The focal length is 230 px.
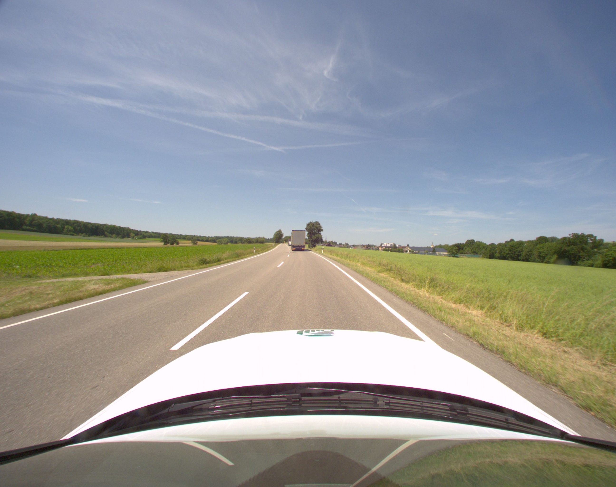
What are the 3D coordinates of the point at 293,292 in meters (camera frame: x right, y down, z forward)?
(-0.59, 1.55, 7.19)

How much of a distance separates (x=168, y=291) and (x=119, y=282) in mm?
3851

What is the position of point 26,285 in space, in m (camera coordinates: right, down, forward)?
(-12.44, 1.85, 10.02)

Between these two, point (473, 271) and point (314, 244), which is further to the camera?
point (314, 244)

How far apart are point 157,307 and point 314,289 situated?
4.38m

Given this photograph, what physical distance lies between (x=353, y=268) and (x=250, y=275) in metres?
5.80

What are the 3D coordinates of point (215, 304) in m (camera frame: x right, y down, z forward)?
(-2.50, 1.59, 5.93)

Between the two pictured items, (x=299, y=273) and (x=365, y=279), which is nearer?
(x=365, y=279)

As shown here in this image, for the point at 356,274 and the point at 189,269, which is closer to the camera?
the point at 356,274

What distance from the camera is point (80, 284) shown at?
31.8ft

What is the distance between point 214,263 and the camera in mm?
17453

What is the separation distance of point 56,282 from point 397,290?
47.2 feet

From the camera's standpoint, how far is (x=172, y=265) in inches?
564

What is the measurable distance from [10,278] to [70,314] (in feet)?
43.7

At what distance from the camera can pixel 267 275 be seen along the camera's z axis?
11131 millimetres

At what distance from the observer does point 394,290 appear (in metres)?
7.24

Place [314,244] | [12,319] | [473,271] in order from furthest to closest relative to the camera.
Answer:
[314,244] → [473,271] → [12,319]

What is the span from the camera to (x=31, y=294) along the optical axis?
28.9ft

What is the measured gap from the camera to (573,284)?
517 inches

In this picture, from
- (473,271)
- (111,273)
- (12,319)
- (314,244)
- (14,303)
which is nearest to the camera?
(12,319)

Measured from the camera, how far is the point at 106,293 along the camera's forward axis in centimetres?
738

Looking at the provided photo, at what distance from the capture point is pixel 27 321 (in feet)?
15.6

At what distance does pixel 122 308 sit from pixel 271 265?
34.5 feet
